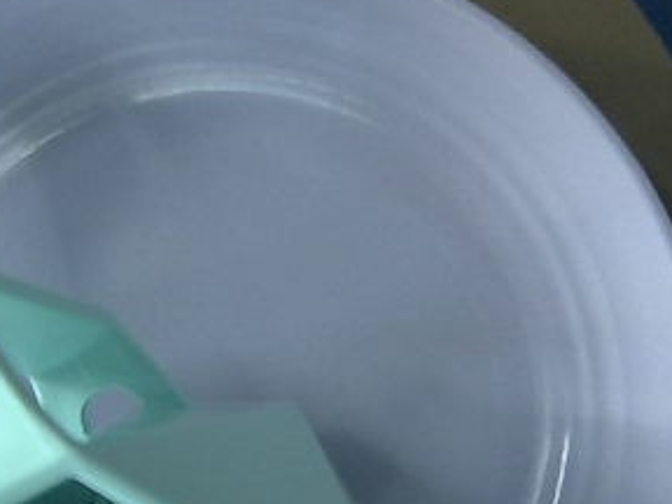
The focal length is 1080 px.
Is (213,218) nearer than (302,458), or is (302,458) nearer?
(302,458)

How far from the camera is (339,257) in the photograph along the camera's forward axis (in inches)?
9.16

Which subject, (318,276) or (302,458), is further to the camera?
(318,276)

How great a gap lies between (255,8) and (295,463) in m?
0.095

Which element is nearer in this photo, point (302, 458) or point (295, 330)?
point (302, 458)

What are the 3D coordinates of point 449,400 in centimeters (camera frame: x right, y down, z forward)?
(2.4, 3.2, 23.4)

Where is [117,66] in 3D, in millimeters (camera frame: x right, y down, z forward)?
(-45, -39, 224)

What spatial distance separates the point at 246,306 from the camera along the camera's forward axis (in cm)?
23.4

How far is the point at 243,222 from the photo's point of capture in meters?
0.233

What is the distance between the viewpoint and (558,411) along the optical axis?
9.10 inches

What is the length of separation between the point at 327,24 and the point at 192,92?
33mm

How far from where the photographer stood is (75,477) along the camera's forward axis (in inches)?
5.13

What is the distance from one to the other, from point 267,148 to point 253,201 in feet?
0.039

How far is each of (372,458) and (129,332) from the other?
0.060 m

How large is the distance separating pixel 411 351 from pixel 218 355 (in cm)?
4.2

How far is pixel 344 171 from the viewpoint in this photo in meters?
0.231

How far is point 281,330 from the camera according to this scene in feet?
0.768

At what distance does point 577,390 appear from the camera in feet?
0.752

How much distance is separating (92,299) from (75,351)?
0.034m

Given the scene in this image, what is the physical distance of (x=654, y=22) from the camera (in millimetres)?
232

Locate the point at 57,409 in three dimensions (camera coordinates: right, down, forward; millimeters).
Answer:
(-54, 30, 207)
